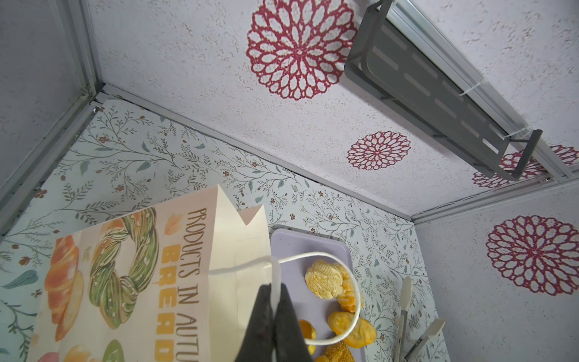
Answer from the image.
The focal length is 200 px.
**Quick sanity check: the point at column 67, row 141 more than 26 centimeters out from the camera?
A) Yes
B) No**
A

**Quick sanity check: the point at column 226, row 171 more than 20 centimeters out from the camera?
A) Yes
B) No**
A

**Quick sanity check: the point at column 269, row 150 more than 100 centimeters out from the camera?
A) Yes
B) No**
B

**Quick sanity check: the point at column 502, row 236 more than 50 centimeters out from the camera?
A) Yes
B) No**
A

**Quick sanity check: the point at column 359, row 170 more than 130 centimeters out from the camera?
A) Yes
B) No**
B

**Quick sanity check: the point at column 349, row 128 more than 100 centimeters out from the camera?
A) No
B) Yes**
A

